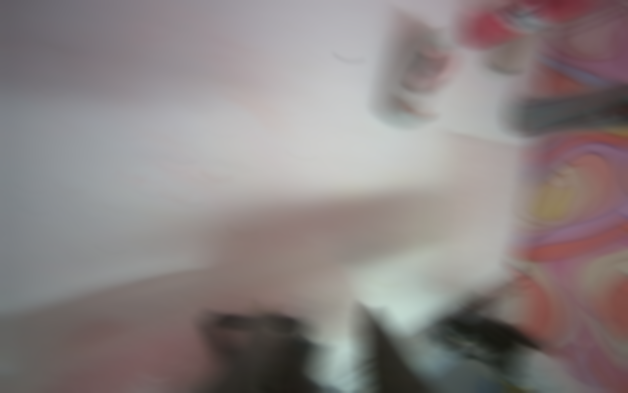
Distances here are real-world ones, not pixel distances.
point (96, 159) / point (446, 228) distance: 0.527 m.
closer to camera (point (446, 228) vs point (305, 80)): Point (305, 80).
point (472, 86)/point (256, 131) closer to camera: Point (256, 131).
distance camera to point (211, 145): 0.217 m.
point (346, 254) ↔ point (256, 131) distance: 0.203 m.
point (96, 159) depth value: 0.178 m.
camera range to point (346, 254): 0.324 m.
